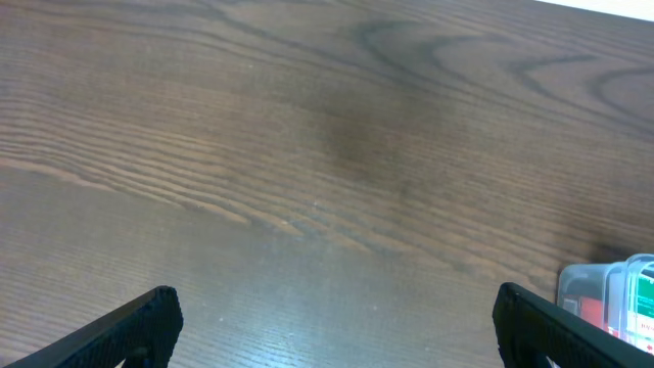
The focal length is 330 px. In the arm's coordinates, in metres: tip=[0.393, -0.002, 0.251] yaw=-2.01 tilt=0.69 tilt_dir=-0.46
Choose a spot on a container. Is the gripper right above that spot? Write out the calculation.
Container: pixel (605, 290)
Spot straight below the gripper: (323, 273)
Gap right in the image: about 0.253 m
Gap up in the image: about -0.012 m
Image right, in the arm's axes = (cos(yaw), sin(yaw)) = (cos(-2.01), sin(-2.01)) = (-0.425, -0.905)
Image up, in the arm's axes = (-sin(yaw), cos(yaw)) = (0.905, -0.425)
Move = gap right * image right + gap up * image up = 0.253 * (-0.425, -0.905) + (-0.012) * (0.905, -0.425) = (-0.118, -0.224) m
New position = tip + move = (0.393, -0.002) + (-0.118, -0.224) = (0.275, -0.226) m
Length of the move = sqrt((-0.118)^2 + (-0.224)^2) = 0.253 m
Lined up (within 0.02 m)? 0.253 >= 0.02, so no
